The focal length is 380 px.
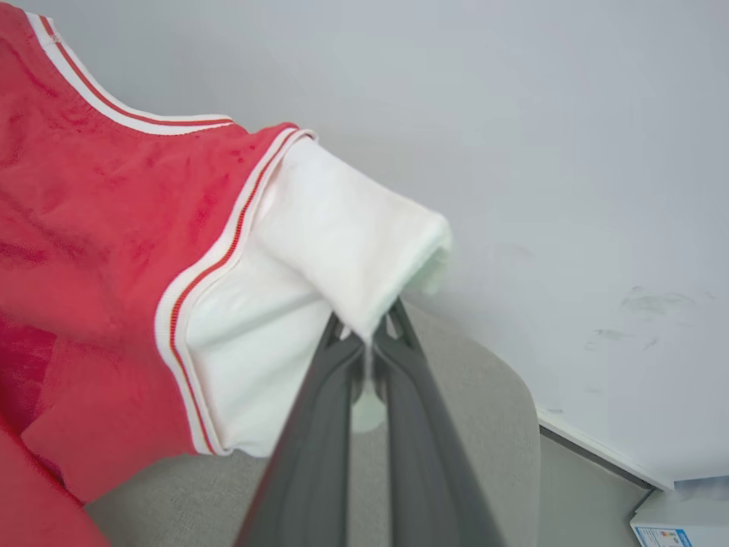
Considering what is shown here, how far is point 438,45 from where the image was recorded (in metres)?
0.37

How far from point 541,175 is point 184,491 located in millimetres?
471

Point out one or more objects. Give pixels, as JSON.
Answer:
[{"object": "label", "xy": [664, 538]}]

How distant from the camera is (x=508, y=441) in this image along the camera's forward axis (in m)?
0.43

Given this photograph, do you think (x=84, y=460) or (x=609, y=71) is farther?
(x=609, y=71)

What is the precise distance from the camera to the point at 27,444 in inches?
8.07

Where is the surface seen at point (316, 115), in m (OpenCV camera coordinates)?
(-0.061, -0.200, 0.468)

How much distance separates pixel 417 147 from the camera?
456 millimetres

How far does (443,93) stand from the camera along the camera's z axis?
1.320ft

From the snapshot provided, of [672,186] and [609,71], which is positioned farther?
[672,186]

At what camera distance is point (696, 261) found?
17.41 inches

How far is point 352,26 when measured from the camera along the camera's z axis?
38.2 centimetres

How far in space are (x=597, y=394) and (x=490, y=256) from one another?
0.39 metres

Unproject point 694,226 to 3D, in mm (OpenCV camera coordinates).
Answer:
(376, -54, 412)

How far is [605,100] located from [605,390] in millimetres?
540

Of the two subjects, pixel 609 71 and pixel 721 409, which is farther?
pixel 721 409

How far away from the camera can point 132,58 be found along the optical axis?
1.614 feet

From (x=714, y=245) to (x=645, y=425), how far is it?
0.46m
